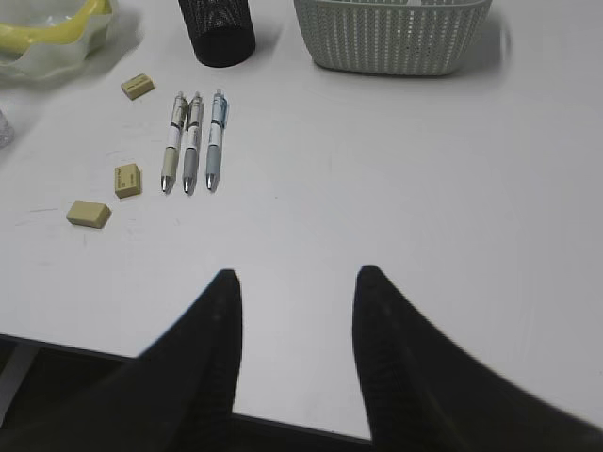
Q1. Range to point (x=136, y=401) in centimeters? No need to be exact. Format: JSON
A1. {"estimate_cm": 6}

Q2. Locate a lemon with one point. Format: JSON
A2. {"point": null}

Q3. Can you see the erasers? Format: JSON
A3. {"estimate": true}

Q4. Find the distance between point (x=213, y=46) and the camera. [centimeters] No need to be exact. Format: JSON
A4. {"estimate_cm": 53}

